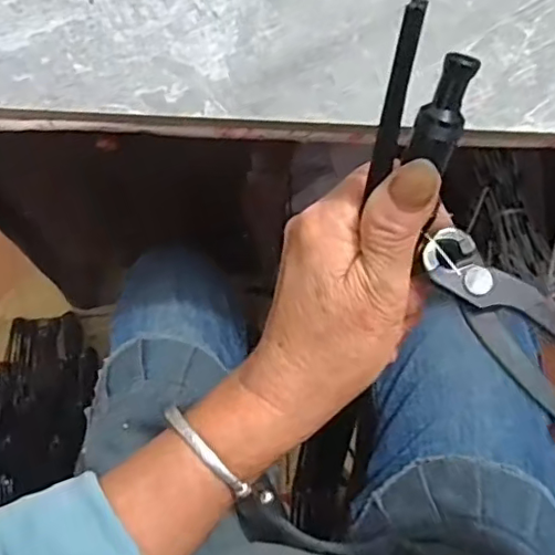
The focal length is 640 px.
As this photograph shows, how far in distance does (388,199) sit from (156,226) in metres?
0.475

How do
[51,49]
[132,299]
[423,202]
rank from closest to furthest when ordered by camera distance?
[423,202] < [51,49] < [132,299]

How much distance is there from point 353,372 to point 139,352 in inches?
12.52

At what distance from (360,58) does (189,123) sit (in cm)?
11.3

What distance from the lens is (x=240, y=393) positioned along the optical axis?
275 mm

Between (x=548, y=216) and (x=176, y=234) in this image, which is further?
(x=548, y=216)

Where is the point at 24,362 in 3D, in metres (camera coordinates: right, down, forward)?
(-0.425, 0.141, 1.055)

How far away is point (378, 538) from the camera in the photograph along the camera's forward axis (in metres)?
0.464

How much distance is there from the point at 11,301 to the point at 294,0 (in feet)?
2.924

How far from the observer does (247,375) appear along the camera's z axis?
0.924ft

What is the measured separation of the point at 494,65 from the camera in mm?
400

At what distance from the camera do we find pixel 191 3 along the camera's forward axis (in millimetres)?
403

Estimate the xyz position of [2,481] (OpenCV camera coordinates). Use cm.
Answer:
(-39.1, 28.9, 89.9)

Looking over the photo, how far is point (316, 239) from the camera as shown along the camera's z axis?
26.4cm

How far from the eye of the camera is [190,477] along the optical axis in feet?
0.864

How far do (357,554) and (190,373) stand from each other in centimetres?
18.8

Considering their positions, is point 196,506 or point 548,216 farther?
point 548,216

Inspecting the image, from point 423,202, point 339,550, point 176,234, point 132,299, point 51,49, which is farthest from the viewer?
point 176,234

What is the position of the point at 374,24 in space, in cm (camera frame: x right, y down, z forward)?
(6.0, -15.9, 40.4)

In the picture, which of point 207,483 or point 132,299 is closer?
point 207,483

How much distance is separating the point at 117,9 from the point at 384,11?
0.170m

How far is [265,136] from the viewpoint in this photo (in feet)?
1.294

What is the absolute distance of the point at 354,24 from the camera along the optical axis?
15.88 inches
